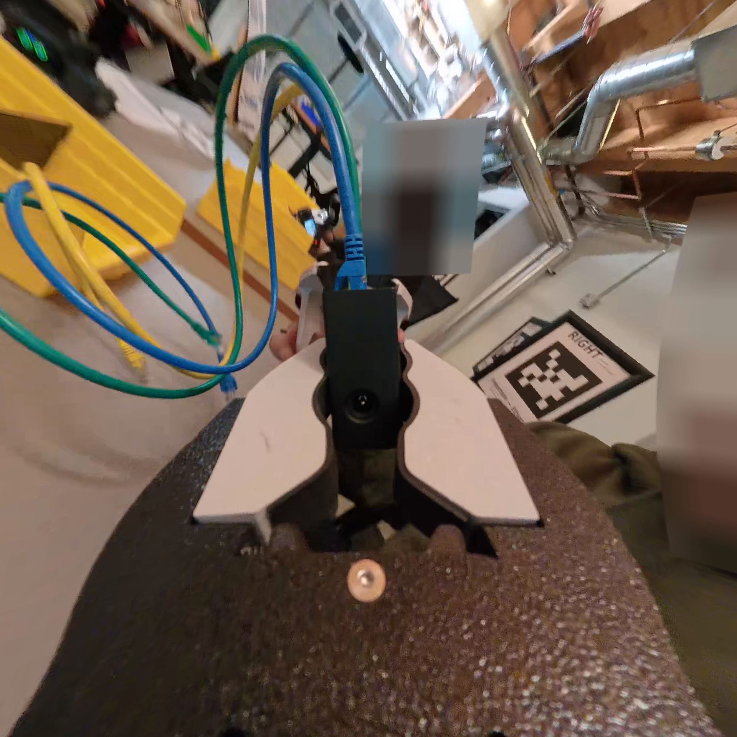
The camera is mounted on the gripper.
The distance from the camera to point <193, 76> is 3.23 m.
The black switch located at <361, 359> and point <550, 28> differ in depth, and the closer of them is the black switch located at <361, 359>.
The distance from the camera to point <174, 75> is 2.94 m.
